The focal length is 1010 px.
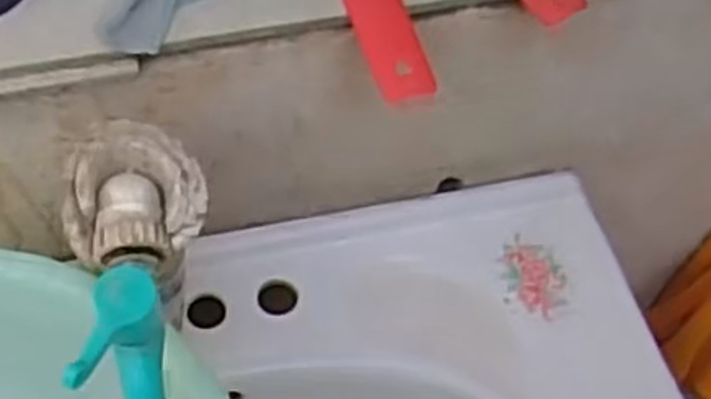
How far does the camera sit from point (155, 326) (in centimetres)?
47.7

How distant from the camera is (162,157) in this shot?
1.741 ft

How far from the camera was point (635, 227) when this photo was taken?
895 millimetres

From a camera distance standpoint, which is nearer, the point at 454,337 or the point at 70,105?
the point at 70,105

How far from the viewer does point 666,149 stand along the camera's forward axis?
0.789m

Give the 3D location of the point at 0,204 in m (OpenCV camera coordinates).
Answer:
(-0.220, 0.003, 0.616)

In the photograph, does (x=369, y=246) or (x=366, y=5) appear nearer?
(x=366, y=5)

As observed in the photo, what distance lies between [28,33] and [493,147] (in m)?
0.344

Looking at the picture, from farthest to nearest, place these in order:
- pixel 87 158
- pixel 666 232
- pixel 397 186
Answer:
pixel 666 232 → pixel 397 186 → pixel 87 158

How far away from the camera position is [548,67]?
2.167 ft

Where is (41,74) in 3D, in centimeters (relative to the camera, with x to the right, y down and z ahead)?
(-16.7, -6.7, 52.9)

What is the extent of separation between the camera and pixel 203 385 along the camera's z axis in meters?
0.543

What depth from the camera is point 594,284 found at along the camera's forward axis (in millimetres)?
738

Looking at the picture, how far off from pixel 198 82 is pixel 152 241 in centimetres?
11.6

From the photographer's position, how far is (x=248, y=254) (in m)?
0.718

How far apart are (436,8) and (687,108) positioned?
26.0cm

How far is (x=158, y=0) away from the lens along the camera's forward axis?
0.540m

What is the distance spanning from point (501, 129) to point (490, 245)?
88mm

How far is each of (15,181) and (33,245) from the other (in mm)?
67

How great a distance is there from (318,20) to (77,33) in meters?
0.134

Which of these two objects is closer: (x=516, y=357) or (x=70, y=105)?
(x=70, y=105)

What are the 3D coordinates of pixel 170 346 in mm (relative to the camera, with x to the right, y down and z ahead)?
(-102, 81, 555)

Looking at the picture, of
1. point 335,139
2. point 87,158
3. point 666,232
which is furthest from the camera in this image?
point 666,232
